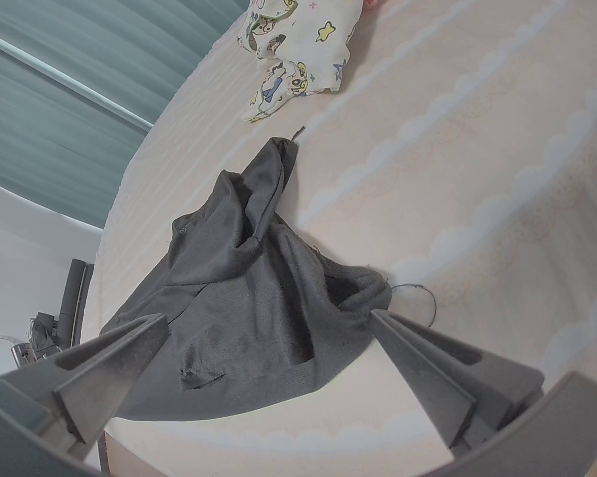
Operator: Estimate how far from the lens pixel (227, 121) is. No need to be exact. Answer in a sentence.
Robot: It's about 32cm away.
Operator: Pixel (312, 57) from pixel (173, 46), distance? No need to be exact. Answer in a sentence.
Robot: It's about 148cm.
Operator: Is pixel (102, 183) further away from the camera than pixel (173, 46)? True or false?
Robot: true
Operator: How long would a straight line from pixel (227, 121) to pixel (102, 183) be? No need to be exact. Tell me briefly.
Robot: roughly 209cm
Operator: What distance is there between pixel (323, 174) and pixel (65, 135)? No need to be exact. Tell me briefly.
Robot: Around 213cm.
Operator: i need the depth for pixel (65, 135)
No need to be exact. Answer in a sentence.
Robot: It's 100cm away.
